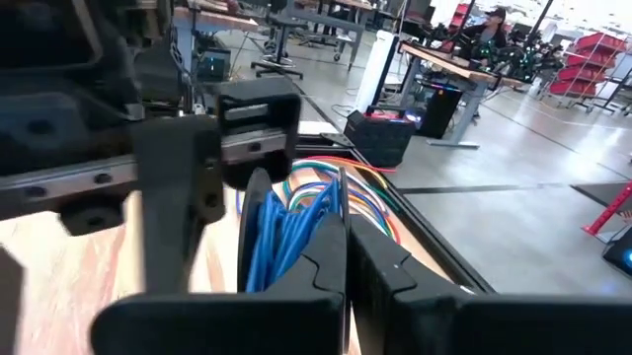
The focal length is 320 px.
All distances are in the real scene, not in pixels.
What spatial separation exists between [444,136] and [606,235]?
1.517 m

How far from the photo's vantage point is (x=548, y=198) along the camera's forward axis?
103.39 inches

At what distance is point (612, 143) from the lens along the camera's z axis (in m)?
4.416

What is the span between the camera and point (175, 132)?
11.0 centimetres

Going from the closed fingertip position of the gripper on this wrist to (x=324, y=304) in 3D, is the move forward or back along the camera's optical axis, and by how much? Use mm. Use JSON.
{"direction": "back", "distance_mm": 74}

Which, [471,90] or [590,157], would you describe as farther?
[590,157]

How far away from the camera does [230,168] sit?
0.522 feet

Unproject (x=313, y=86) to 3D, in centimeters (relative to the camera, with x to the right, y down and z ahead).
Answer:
(-1.6, -102.7, 370.0)

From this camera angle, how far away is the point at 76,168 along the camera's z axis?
0.388 feet

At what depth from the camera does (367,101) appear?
243.0cm

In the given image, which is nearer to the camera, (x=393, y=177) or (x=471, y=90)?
(x=393, y=177)

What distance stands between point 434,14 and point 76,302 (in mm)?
3983

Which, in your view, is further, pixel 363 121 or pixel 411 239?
pixel 363 121

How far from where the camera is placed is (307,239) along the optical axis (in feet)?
0.346

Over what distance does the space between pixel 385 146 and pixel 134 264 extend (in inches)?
83.81

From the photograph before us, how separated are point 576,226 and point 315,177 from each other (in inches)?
103.18

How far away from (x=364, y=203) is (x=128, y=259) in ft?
1.159

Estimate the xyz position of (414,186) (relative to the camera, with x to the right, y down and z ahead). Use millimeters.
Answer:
(717, 89, 2298)

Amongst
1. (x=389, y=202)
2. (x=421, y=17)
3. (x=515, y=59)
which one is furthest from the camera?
(x=421, y=17)

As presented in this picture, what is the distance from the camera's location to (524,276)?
1.718 m

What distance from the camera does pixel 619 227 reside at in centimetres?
237.7

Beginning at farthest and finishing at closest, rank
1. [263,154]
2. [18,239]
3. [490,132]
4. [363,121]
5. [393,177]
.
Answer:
[490,132], [393,177], [363,121], [18,239], [263,154]

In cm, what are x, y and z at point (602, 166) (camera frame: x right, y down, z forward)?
(333.1, -9.5, 364.1)

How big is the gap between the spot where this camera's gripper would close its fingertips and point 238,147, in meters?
0.061

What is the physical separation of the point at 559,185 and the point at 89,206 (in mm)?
3626

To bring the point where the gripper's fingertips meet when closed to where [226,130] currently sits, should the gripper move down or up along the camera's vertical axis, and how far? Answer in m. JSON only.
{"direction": "up", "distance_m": 0.037}

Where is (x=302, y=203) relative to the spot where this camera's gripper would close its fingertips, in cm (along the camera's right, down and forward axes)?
(-3.0, 2.7, 39.0)
